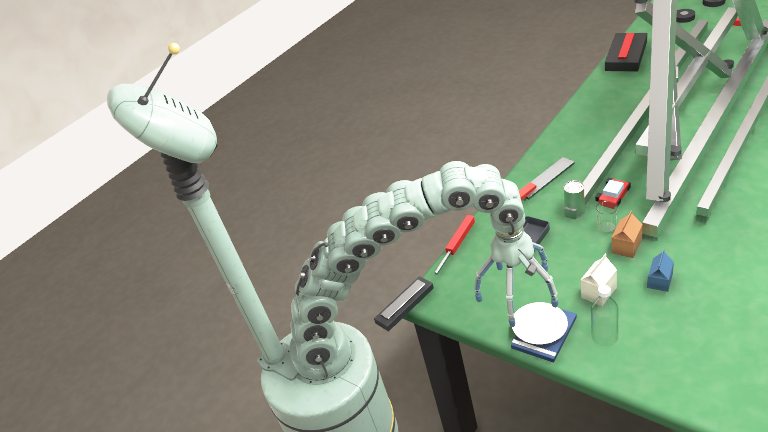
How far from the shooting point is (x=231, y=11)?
658.8cm

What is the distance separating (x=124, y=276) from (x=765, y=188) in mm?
3233

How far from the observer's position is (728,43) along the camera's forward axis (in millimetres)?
2964

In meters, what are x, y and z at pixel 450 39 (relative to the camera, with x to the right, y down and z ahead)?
(0.518, -1.374, 5.294)

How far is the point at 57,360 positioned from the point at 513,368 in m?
2.31

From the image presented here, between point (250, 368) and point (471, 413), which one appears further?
point (250, 368)

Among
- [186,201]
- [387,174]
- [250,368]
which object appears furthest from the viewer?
[387,174]

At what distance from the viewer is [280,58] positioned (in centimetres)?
569.2

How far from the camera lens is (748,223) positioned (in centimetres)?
214.7

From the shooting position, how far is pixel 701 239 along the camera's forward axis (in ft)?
7.01

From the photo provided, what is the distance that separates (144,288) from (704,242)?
113.11 inches

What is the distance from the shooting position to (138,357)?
3.38 meters

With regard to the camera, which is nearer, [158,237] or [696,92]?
[696,92]

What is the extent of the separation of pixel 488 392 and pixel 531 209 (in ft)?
2.77

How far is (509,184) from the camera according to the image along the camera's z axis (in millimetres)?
1384

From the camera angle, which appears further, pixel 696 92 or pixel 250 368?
pixel 250 368

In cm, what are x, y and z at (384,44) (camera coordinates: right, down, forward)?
(0.4, -138.1, 547.5)

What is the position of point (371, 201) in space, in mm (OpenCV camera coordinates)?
(-26, -30, 1424)

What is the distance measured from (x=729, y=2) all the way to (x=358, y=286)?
2248 mm

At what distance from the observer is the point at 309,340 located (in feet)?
5.26

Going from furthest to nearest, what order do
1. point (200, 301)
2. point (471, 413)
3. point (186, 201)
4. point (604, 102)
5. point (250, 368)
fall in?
point (200, 301) → point (250, 368) → point (604, 102) → point (471, 413) → point (186, 201)

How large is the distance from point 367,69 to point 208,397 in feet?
9.69

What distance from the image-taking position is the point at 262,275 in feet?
11.96
